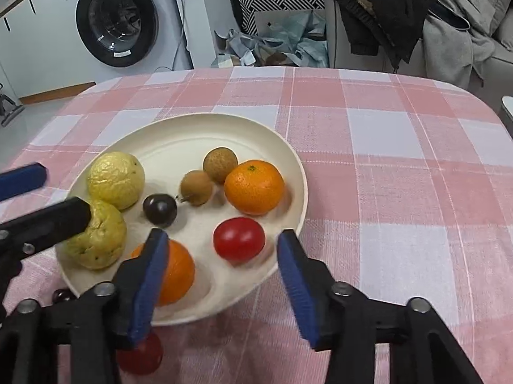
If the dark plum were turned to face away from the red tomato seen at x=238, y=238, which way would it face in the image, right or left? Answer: left
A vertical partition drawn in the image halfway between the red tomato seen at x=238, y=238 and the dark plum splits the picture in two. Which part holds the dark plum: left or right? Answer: left
